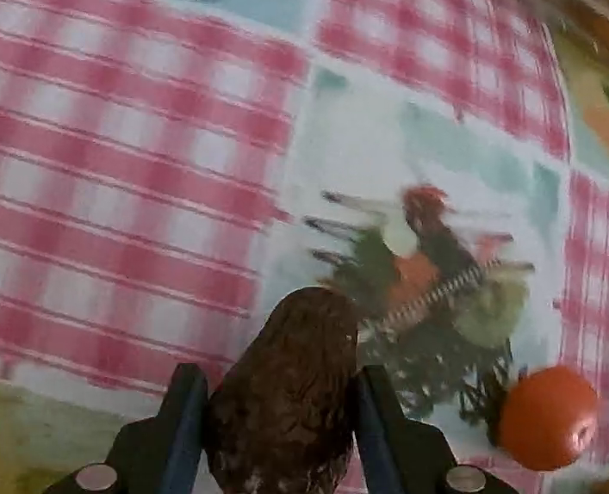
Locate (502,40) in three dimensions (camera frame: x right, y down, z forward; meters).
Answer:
(0.093, -0.095, 0.220)

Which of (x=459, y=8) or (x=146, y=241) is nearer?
(x=146, y=241)

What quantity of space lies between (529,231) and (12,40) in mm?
198

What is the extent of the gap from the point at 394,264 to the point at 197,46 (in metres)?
0.096

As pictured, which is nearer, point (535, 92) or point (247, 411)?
point (247, 411)

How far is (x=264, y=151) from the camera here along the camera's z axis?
0.162m

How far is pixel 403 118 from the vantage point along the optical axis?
18.4 cm

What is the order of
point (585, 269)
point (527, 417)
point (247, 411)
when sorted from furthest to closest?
point (585, 269) → point (527, 417) → point (247, 411)

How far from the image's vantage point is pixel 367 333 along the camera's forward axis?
160mm

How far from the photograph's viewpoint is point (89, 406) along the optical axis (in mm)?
124

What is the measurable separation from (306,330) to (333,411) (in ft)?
0.062

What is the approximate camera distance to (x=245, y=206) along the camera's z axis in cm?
15.5

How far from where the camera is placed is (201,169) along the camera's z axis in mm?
153

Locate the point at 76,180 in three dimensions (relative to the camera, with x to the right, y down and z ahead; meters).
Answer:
(-0.064, -0.019, 0.138)

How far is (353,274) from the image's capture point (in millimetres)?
163

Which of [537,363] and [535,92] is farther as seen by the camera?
[535,92]

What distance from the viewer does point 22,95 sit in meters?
0.137

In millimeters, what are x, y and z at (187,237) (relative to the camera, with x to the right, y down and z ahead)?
(-33, -3, 146)

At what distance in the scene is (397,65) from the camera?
0.190 m

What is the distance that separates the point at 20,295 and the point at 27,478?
0.159 feet

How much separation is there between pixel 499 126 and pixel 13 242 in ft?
0.592

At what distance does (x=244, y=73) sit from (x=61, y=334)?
0.099m

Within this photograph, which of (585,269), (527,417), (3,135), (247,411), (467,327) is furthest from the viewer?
(585,269)
